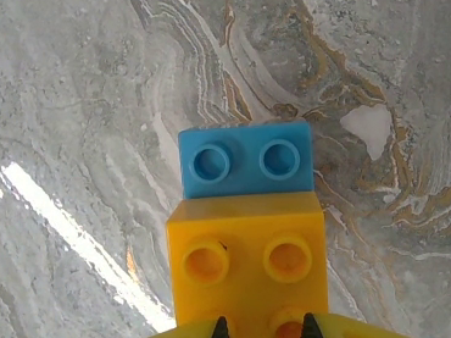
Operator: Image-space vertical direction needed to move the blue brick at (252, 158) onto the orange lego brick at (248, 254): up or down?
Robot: down
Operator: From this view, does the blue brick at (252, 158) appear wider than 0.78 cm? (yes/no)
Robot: Yes
